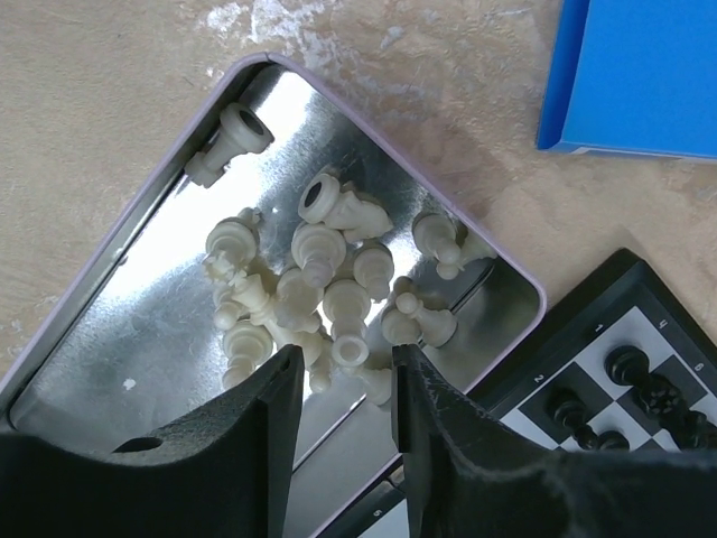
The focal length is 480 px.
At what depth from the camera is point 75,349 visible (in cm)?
19.3

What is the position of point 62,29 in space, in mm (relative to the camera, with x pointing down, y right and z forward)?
(-75, -93, 155)

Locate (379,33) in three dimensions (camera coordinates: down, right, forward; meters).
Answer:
(-0.079, 0.007, 0.161)

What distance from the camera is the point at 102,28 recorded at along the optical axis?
15.5 cm

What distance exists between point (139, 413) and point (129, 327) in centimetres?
4.1

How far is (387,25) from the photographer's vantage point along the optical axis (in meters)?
0.160

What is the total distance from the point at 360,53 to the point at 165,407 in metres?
0.161

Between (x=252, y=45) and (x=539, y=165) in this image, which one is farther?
(x=539, y=165)

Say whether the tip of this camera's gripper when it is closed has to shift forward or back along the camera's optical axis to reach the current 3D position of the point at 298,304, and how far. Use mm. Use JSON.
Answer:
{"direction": "forward", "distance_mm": 21}

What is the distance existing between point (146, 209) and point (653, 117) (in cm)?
17.9

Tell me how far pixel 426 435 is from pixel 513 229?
0.128 meters

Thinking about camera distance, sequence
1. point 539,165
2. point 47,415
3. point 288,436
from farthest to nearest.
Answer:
point 47,415 > point 539,165 > point 288,436

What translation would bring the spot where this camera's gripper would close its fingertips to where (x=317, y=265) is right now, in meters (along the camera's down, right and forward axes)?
(-0.028, -0.012, 0.012)

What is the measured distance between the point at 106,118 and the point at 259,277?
0.241 feet

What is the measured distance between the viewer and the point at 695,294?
205mm

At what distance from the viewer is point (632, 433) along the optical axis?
211 millimetres

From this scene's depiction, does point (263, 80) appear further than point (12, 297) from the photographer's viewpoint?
No

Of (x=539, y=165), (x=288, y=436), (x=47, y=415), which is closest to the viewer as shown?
(x=288, y=436)

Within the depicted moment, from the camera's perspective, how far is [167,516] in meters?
0.051

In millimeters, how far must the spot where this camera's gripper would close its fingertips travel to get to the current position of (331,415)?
75

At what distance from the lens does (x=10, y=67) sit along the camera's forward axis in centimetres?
15.8

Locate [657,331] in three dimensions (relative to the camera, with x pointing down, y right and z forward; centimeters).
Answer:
(2.6, 12.3, 19.2)

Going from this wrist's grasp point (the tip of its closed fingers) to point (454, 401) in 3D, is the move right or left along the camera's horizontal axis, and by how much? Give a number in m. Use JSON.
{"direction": "right", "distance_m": 0.021}

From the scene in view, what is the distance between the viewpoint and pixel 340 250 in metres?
0.176

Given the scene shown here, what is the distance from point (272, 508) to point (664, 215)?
0.605 ft

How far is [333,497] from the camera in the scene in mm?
231

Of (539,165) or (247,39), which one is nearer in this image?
(247,39)
